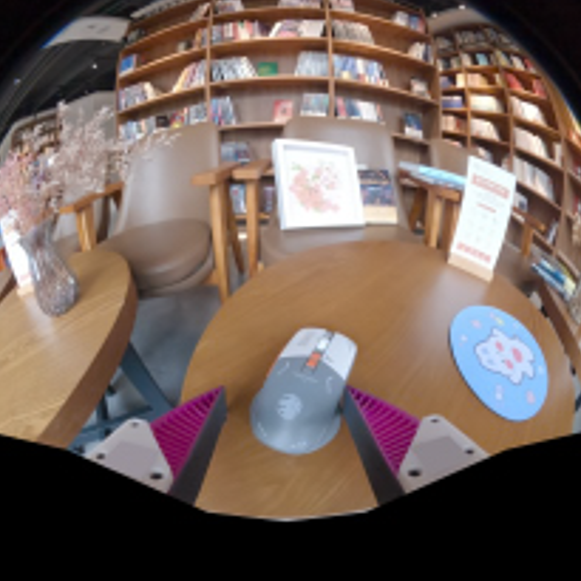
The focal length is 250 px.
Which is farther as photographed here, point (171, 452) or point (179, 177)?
point (179, 177)

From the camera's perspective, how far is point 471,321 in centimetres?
27.3

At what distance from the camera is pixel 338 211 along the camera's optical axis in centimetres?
75.8

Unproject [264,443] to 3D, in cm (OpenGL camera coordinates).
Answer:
(-1.9, -11.4, -16.0)

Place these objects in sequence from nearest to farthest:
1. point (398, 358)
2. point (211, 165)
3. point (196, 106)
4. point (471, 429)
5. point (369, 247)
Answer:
point (471, 429) < point (398, 358) < point (369, 247) < point (211, 165) < point (196, 106)

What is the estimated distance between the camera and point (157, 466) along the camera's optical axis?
63 millimetres

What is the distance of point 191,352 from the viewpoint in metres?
0.917

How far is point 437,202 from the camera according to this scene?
641mm

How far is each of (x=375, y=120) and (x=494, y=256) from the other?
157.1cm

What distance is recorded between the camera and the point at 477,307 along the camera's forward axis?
298mm

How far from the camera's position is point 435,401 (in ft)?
0.621

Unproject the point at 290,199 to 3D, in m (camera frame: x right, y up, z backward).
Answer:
(0.001, 0.272, -0.709)

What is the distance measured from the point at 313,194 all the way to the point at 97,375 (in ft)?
2.358

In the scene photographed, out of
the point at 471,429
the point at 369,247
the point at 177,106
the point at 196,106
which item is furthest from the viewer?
the point at 177,106

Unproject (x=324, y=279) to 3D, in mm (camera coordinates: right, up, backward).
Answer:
(49, 16, -354)

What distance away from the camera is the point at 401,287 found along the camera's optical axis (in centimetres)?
33.8

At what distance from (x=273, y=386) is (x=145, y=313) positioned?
3.886ft

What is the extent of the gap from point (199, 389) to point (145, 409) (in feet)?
1.704

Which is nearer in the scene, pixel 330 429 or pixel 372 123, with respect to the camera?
pixel 330 429

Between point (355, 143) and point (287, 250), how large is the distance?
0.580m

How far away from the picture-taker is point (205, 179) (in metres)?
0.551

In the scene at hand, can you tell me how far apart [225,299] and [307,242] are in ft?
1.104

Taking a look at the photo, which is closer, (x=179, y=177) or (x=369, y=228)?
(x=369, y=228)
